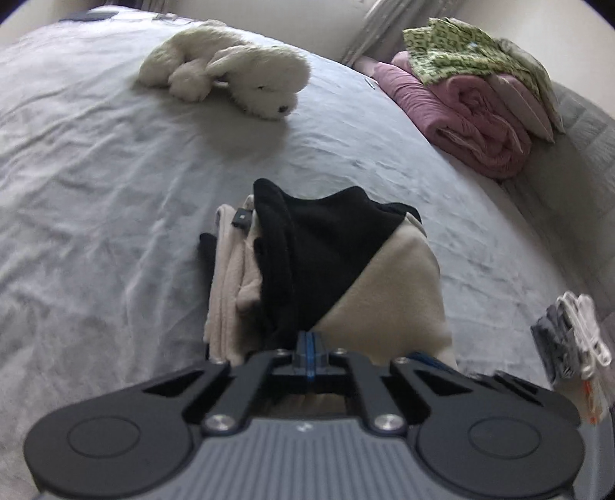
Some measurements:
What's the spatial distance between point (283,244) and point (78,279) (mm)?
Estimated: 137 millimeters.

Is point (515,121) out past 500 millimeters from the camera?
yes

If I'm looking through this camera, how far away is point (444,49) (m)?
It's roughly 0.739 meters from the lens.

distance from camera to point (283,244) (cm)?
About 16.0 centimeters.

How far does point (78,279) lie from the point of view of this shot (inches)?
I'd estimate 5.7 inches.

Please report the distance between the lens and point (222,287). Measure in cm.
The depth is 15.6 centimeters.

